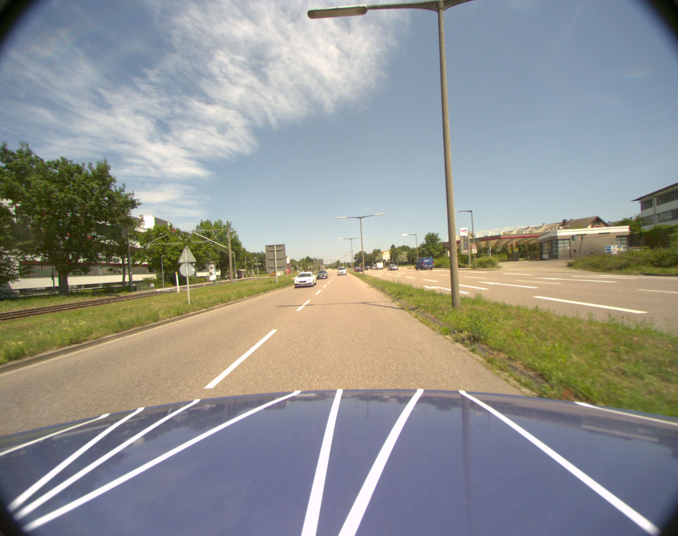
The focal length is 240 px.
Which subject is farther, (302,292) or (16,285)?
(16,285)

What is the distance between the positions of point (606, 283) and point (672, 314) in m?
8.06

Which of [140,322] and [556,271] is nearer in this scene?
[140,322]

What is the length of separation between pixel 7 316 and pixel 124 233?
58.0 feet

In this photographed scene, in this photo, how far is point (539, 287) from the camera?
12.3 metres

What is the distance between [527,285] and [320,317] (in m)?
12.4

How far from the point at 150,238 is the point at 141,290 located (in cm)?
803

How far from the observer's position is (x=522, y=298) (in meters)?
9.77

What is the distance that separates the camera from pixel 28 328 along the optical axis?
25.0 feet

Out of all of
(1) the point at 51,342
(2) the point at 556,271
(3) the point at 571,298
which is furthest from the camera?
(2) the point at 556,271

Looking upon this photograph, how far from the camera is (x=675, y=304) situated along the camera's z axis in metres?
7.01

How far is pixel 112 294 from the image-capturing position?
82.3ft

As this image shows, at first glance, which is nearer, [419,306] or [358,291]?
[419,306]

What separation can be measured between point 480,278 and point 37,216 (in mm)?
38784

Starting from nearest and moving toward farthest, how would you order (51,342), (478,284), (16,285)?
(51,342)
(478,284)
(16,285)

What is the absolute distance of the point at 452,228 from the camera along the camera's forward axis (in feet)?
21.6

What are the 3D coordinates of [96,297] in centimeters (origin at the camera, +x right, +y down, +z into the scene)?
(-2312, 253, 2261)

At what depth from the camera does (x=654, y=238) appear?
3731cm

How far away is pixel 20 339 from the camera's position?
5.75m

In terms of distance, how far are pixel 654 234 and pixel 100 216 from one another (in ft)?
244

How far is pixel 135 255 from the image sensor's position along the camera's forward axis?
2990 centimetres

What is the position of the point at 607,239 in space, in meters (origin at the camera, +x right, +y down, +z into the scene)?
(39.93, -4.64, 35.61)

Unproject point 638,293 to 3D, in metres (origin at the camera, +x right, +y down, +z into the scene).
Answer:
(11.28, 0.86, 9.01)
